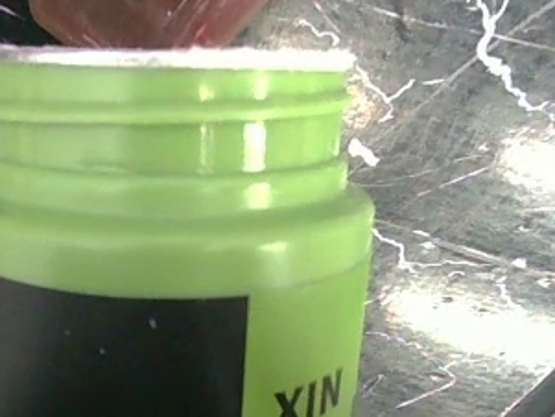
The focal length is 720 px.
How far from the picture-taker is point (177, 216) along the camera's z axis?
0.07 metres

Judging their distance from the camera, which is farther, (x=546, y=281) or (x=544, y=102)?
(x=546, y=281)

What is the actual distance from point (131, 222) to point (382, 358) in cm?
13.7

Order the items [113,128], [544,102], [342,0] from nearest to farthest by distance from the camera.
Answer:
[113,128] < [342,0] < [544,102]

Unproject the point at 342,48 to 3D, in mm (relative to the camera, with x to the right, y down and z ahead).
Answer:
(11, -28, 138)

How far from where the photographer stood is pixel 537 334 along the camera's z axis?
19.9 cm

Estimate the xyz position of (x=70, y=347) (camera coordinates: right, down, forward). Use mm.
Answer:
(-21, 14, 71)

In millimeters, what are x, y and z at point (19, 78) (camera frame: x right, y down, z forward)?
(-25, -13, 70)

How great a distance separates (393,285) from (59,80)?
4.89 inches

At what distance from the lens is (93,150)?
0.07 metres

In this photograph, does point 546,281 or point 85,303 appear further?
point 546,281

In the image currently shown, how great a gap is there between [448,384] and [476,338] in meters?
0.02

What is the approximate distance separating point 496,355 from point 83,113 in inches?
6.37

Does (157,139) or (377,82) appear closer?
(157,139)

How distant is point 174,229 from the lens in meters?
0.07

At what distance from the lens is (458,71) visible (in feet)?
0.48

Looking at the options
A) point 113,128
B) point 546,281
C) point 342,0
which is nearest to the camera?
point 113,128

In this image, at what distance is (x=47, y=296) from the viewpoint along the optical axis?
7.0 cm

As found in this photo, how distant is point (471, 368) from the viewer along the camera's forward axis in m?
0.20

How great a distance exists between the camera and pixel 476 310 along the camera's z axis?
18.9 centimetres

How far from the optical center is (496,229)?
6.83 inches
